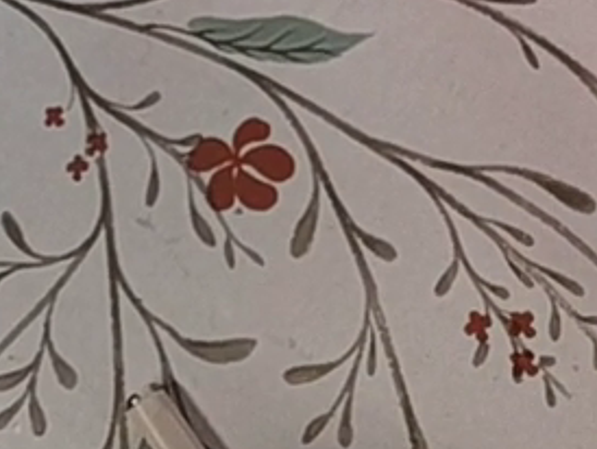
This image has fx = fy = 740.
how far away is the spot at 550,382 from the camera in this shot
100 mm, roughly.
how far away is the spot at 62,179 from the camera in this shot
117 mm, roughly.
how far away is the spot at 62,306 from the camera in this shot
113 mm, roughly.
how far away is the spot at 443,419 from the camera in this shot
101 mm, roughly.
